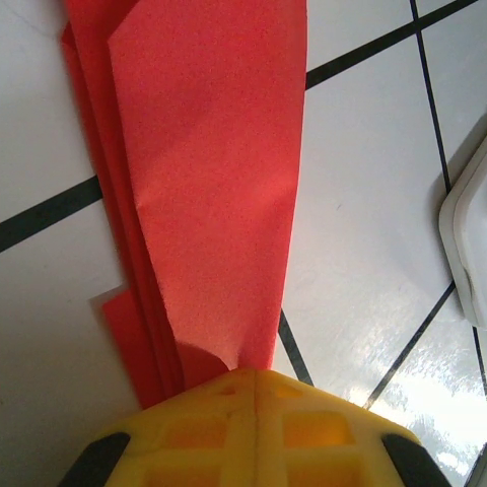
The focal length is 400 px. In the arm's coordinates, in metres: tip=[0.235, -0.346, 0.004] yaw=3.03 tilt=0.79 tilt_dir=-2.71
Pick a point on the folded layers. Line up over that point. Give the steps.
Folded layers: pixel (215, 172)
Where the gripper would land: (241, 388)
Offset right in the picture ≈ -0.010 m
Offset up in the picture ≈ 0.050 m
Picture right, in the arm's axes = (cos(yaw), sin(yaw)) = (cos(3.03), sin(3.03)) = (-0.994, 0.111)
Picture up, in the arm's axes = (-sin(yaw), cos(yaw)) = (-0.111, -0.994)
Move = offset right × picture right + offset up × picture up = -0.010 × (-0.994, 0.111) + 0.050 × (-0.111, -0.994) = (0.004, -0.051) m
Target = tip + move = (0.235, -0.346) + (0.004, -0.051) = (0.239, -0.397) m
Distance to move = √(0.004² + (-0.051)²) = 0.051 m
Lined up to begin with (within 0.02 m)? 0.051 ≥ 0.02, so no
